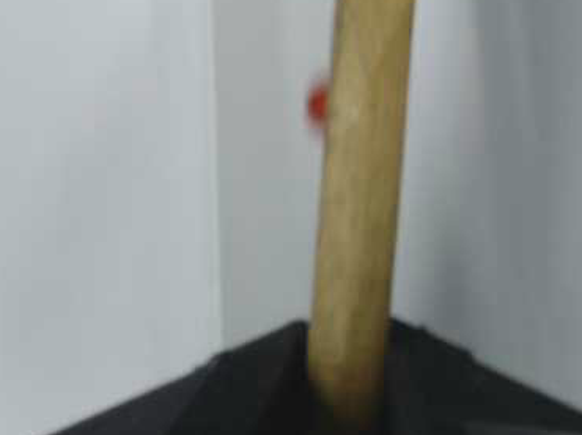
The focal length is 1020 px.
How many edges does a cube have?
A cube has 12 edges.
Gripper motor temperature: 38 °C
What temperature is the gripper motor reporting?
38 °C
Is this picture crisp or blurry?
It is blurry, with soft edges and little fine detail.
Measure how far the handle located at (360, 168) and the spot at pixel (99, 8) are from each other. Give it in centimeters.
~11.8 cm
Need depth of the handle located at (360, 168) from the camera. Give it in centimeters.
~13.2 cm
Depth reading at the spot at pixel (99, 8) (centimeters)?
~23.1 cm
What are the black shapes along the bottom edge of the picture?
Parts of the gripper
Given the spot at pixel (554, 33) and the spot at pixel (313, 412), return the one closer to the camera.
the spot at pixel (313, 412)
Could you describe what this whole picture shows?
A tan, wood-like rod runs nearly upright through the view, with dark gripper parts around its lower end. Behind it are plain pale white and grey surfaces, with a small red spot partly hidden by the rod.
